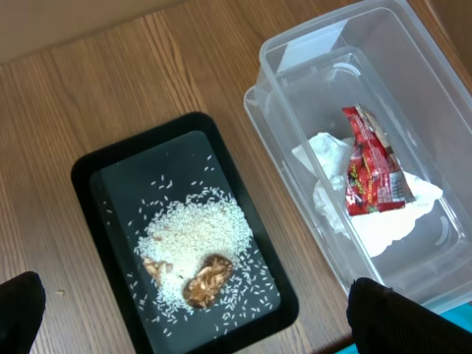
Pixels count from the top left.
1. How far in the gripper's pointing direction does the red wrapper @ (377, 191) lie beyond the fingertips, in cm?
Along the tool axis, the red wrapper @ (377, 191) sits beyond the tool tip by 24.3cm.
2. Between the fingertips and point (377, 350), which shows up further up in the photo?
The fingertips are further up in the photo.
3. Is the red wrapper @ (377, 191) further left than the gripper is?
No.
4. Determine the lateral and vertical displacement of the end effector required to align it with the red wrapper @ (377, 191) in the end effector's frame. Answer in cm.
Aligning the claw with the red wrapper @ (377, 191) in the end effector's frame takes 20.1cm to the right and 9.8cm down.
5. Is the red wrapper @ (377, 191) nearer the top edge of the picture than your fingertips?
Yes.
